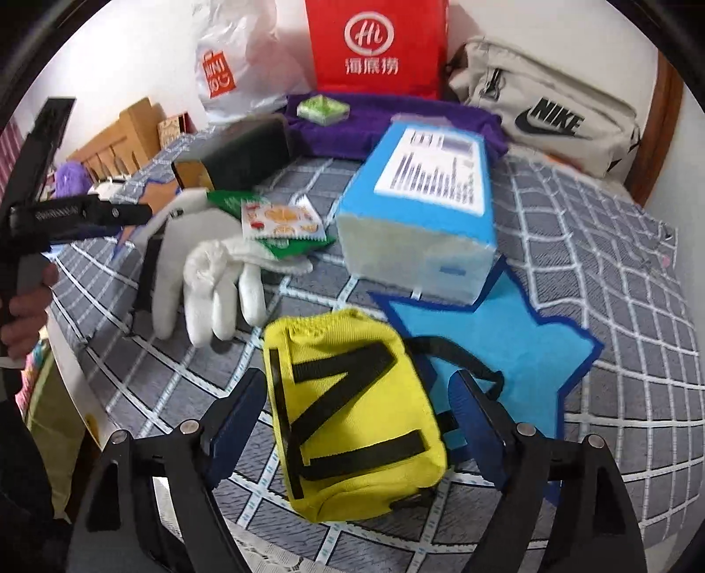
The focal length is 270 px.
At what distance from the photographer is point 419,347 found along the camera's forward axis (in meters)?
0.147

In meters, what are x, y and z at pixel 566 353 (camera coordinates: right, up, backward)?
(0.130, -0.033, -0.130)

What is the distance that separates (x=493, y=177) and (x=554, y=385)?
0.774 ft

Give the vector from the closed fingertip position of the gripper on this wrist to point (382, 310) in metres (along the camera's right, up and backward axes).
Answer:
(0.014, 0.030, -0.035)

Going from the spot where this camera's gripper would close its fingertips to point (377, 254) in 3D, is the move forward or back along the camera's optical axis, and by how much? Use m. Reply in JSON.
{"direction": "forward", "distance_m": 0.029}

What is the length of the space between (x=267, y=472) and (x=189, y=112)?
3.290 feet

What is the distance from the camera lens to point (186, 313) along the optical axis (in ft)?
0.494

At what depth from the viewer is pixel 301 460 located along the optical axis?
104 mm

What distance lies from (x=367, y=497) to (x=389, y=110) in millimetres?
491

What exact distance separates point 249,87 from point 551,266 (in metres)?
0.539

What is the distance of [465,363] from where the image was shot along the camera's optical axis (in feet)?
0.456

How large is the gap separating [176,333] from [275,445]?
0.111 meters

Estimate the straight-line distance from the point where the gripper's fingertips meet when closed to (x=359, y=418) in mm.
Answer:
22

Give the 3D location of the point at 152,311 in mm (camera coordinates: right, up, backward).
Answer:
(-149, -8, -156)

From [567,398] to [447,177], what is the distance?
15.7 cm

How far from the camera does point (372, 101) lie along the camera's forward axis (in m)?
0.375

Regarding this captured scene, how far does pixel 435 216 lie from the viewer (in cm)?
13.3

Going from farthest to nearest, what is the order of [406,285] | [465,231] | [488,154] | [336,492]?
[488,154] > [406,285] > [465,231] > [336,492]

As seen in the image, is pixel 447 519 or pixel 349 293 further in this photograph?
pixel 349 293

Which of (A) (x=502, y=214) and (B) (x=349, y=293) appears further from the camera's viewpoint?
(A) (x=502, y=214)

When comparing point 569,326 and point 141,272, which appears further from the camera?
point 141,272

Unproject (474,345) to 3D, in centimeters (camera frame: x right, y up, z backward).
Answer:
(6.8, -2.7, -14.7)

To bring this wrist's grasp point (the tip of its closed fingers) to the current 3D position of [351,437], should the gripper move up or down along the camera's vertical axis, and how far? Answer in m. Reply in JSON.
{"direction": "down", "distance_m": 0.026}

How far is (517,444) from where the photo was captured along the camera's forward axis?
61 mm

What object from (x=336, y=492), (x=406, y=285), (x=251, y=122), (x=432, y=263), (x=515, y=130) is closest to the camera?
(x=336, y=492)

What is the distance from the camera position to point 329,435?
113 millimetres

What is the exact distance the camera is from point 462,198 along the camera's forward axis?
14.1cm
